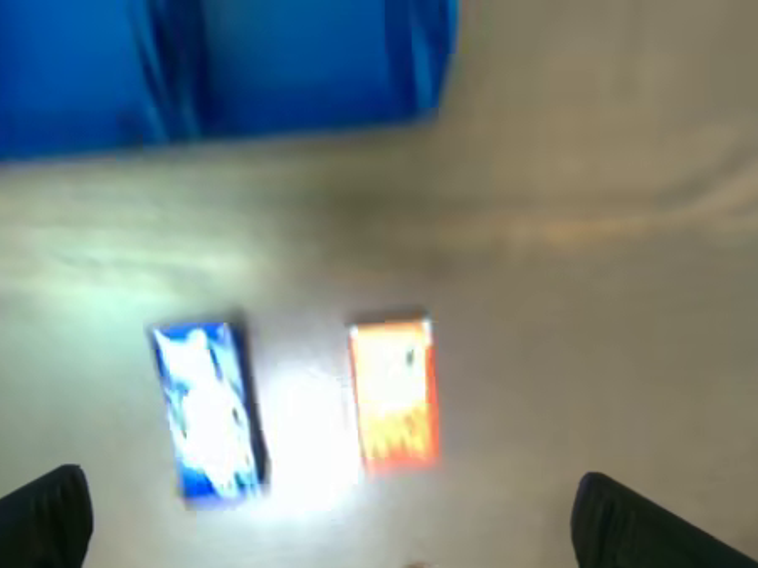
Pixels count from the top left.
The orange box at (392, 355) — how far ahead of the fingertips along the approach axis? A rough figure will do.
14 centimeters.

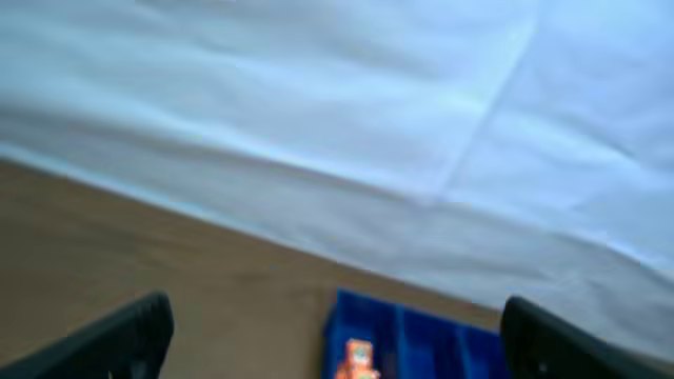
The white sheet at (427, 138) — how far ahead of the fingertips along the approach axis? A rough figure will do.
39 centimeters.

